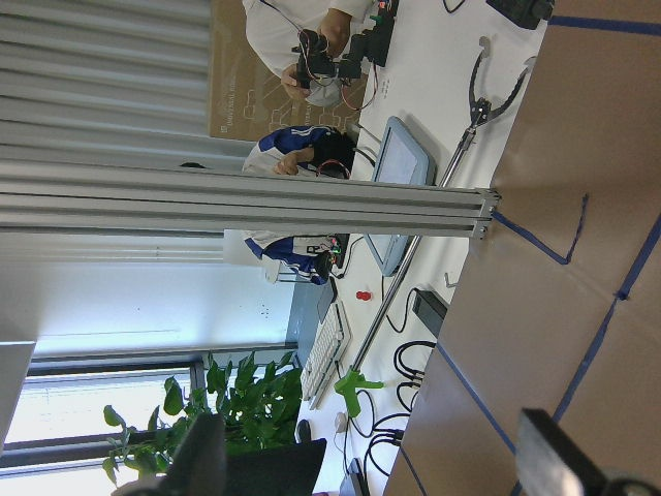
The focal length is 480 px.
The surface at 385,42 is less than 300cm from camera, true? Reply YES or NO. YES.
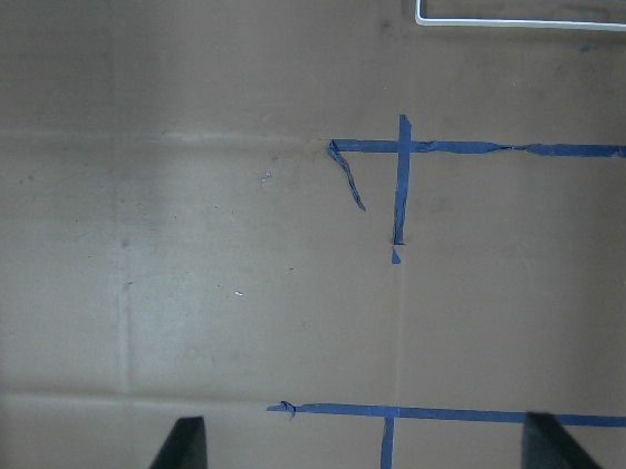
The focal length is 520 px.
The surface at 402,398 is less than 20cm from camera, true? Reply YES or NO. NO.
